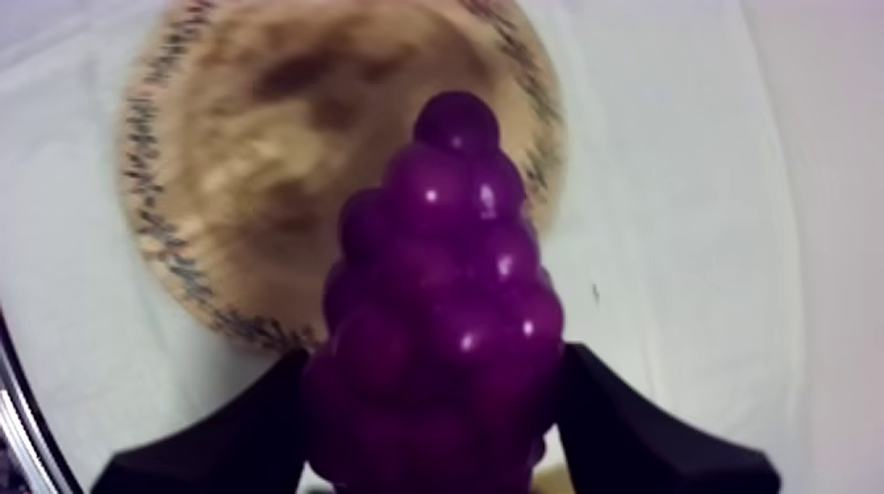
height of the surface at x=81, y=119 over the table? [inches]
0.0
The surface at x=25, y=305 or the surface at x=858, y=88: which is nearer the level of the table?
surface at x=25, y=305
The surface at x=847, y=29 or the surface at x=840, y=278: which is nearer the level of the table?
surface at x=840, y=278
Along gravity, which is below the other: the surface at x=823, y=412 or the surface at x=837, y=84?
surface at x=823, y=412
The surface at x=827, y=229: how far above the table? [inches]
1.0
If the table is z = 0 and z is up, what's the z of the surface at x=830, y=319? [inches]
1.0
